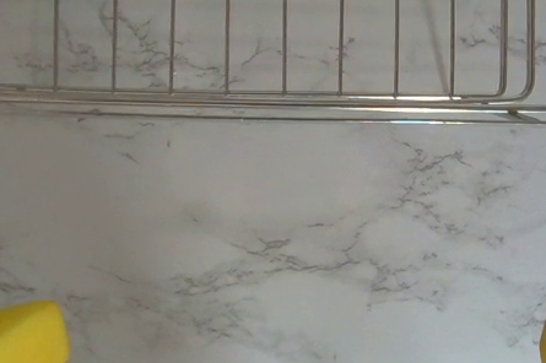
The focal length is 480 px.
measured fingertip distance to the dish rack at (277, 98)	7.8 inches.
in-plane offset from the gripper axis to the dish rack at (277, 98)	Left by 0.6 inches, down by 0.9 inches.
